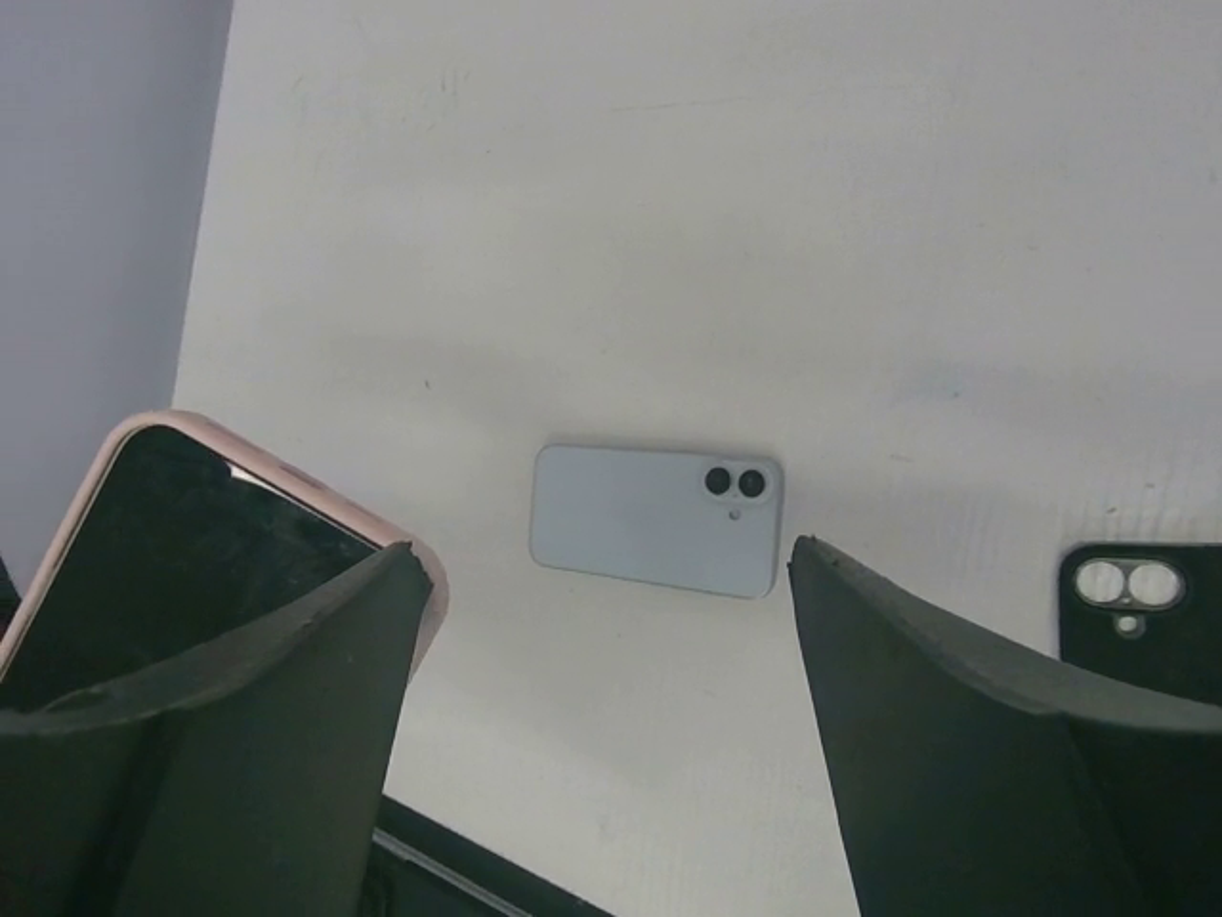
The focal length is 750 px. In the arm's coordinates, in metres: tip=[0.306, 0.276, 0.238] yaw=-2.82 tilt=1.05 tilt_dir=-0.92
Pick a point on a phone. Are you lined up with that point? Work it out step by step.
Phone: at (690, 520)
Where the gripper would land, going straight down: (853, 539)
Offset right in the picture ≈ -0.080 m
Offset up in the picture ≈ 0.010 m
Picture right, in the arm's axes = (cos(yaw), sin(yaw)) = (cos(-2.82), sin(-2.82)) = (-0.949, -0.316)
Picture up, in the arm's axes = (-sin(yaw), cos(yaw)) = (0.316, -0.949)
Move = offset right · picture right + offset up · picture up = -0.080 · (-0.949, -0.316) + 0.010 · (0.316, -0.949) = (0.079, 0.016) m
Target = tip + move = (0.306, 0.276) + (0.079, 0.016) = (0.385, 0.292) m
Length of the move = √(0.079² + 0.016²) = 0.081 m
Lined up (within 0.02 m)? 0.081 ≥ 0.02, so no
